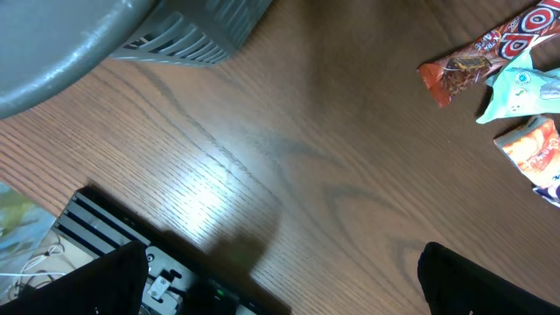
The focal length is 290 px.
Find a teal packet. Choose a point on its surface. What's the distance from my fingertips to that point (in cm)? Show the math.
Where the fingertips would meet: pixel (279, 258), depth ≈ 9.5 cm
Teal packet: pixel (526, 95), depth ≈ 28.3 cm
Forward = object depth − fingertip depth = 28.3 − 9.5 = 18.8 cm
Right of the fingertips ≈ 24.7 cm
Down from the fingertips ≈ -9.6 cm
Distance = √(forward² + right² + down²) = √(18.8² + 24.7² + (-9.6)²) = 32.5 cm
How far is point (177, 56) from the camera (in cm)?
17.0
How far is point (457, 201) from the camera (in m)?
0.343
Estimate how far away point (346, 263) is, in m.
0.357
